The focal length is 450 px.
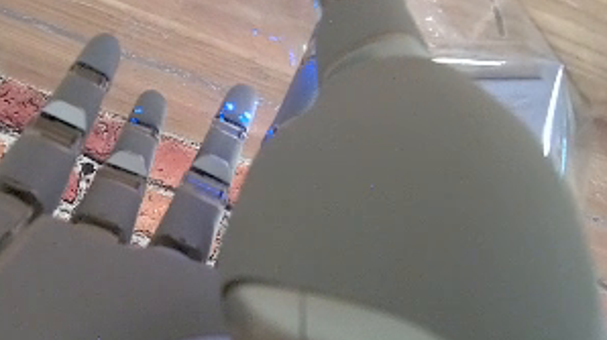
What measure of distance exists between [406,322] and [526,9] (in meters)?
0.16

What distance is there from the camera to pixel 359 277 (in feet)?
0.17

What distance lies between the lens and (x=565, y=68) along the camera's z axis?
8.42 inches

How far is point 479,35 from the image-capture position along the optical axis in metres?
0.20

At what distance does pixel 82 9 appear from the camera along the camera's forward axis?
0.850ft

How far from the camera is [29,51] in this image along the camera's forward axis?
37.0 cm

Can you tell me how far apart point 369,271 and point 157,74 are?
0.33 m

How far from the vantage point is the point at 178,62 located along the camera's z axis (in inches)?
12.26

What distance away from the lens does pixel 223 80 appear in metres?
0.33

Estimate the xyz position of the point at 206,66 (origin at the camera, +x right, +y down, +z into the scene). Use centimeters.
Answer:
(-6.9, -6.7, 30.7)

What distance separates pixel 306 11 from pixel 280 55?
5.5 cm

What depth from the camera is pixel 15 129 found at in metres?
0.51

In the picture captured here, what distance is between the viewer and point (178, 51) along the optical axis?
0.29 m

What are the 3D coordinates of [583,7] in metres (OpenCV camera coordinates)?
(0.092, -0.052, 0.175)

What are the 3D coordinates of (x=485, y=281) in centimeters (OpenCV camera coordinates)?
(1.8, 1.0, 5.3)
